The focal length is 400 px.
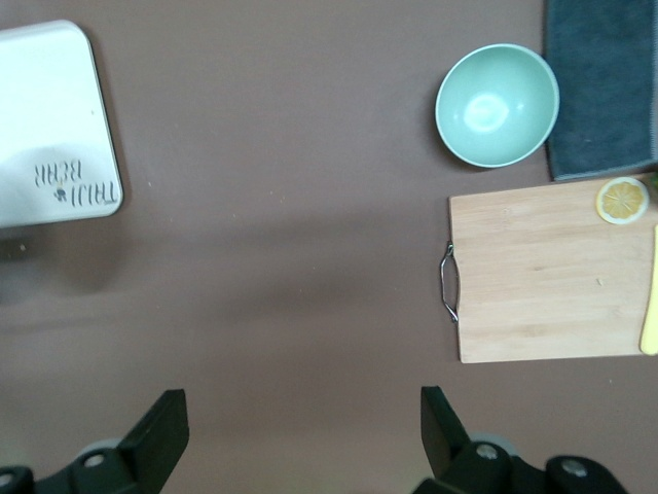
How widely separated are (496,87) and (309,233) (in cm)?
29.9

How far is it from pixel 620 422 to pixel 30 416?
3.107 ft

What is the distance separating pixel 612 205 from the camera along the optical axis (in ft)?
1.613

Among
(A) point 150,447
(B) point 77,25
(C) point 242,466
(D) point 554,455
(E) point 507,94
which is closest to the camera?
(A) point 150,447

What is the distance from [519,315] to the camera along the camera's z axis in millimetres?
538

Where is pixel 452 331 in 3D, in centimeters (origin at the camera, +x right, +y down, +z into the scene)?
(17.2, 11.8, 56.2)

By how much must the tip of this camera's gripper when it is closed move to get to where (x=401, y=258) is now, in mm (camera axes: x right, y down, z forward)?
(108, -46, 387)

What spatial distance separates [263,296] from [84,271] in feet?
0.954

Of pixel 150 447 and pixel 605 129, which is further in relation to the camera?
pixel 605 129

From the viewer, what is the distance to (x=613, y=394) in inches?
21.58

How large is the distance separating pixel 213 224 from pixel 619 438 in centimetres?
65.5

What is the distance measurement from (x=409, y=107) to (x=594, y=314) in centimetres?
36.7

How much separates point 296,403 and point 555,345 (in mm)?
385

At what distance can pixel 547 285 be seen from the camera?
524 mm

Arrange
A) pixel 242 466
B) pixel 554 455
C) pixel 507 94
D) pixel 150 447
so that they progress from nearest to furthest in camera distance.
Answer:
pixel 150 447 < pixel 507 94 < pixel 554 455 < pixel 242 466

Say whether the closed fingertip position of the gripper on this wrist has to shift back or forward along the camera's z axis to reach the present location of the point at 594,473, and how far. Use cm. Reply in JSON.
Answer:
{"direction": "back", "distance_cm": 7.2}

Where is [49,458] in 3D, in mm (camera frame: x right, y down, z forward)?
(-504, 376, 707)

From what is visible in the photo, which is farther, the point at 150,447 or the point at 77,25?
the point at 77,25

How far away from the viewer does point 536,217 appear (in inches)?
20.03

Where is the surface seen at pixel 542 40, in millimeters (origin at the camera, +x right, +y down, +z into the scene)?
(254, -250, 474)

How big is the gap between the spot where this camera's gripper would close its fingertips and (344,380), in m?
0.459

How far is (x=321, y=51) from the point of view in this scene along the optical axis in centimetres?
50.8

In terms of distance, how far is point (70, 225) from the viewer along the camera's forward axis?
607 mm

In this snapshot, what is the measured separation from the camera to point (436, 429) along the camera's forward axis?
0.125 metres

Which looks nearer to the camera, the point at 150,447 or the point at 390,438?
the point at 150,447

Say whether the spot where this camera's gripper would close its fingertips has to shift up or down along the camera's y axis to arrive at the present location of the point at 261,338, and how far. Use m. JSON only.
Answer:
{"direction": "down", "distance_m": 0.076}

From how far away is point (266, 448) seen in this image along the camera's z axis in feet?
2.111
